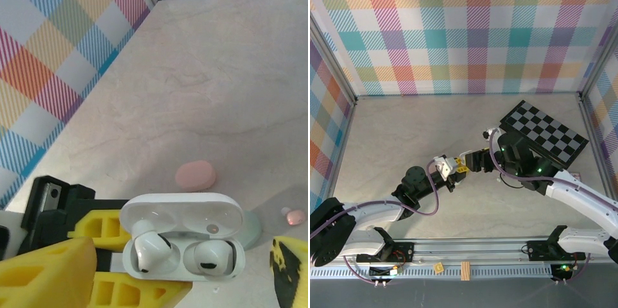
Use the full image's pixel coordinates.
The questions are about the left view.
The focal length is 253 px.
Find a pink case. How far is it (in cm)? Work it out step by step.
Position in the image: (195, 175)
Edges: (175, 180), (216, 173)
Apparent size = √((216 - 175)² + (180 - 173)²) = 42 px
Physical size ≈ 6.2 cm
Depth = focal length · physical size / apparent size = 253 · 6.2 / 42 = 37.3 cm
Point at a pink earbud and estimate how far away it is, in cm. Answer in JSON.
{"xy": [296, 217], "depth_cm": 29.5}
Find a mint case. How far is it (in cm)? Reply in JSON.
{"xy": [251, 228], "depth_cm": 29.9}
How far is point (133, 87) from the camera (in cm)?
57.8
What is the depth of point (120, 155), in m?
0.492
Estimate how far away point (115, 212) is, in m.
0.141
